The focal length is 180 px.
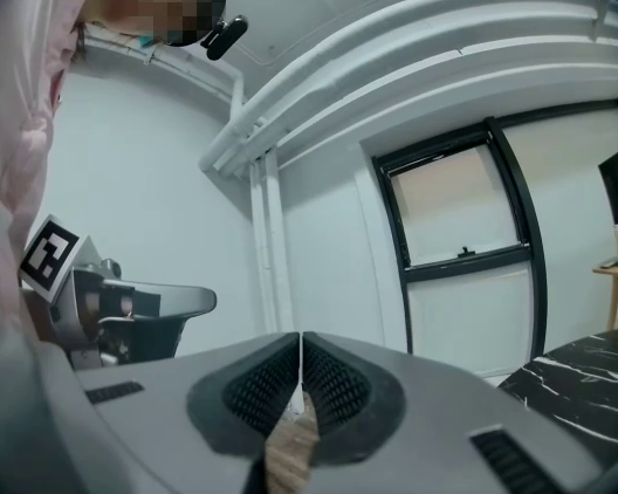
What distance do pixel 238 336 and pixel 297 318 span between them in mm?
497

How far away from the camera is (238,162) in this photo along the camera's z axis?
1285 mm

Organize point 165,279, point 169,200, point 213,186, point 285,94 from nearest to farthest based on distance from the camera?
point 285,94, point 165,279, point 169,200, point 213,186

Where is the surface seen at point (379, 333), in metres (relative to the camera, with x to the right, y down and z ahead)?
(0.412, 0.497, 0.936)

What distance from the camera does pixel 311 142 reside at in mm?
1250

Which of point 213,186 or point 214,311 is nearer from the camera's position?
point 214,311

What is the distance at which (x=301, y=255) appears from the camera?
1.275 m

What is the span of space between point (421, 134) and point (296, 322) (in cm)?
161.2

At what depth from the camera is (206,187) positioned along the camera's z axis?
129.2cm

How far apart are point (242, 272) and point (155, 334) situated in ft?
4.445

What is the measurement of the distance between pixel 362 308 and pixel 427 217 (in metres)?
0.746

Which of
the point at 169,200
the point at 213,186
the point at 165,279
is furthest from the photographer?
the point at 213,186

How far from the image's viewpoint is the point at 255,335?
1366mm

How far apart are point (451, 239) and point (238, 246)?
1588 mm

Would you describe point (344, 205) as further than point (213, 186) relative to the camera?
No

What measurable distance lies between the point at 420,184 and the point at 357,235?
24.08 inches

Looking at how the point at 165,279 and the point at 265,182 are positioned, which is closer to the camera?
the point at 165,279

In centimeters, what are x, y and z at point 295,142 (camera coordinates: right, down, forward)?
(-10.0, -82.7, 126.9)

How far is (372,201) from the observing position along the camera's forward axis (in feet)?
3.227

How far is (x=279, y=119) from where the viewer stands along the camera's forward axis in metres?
0.980

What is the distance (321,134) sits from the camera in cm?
119.9

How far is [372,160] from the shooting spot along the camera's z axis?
1.212m

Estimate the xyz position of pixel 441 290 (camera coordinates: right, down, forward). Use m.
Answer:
(0.859, 0.285, 0.986)
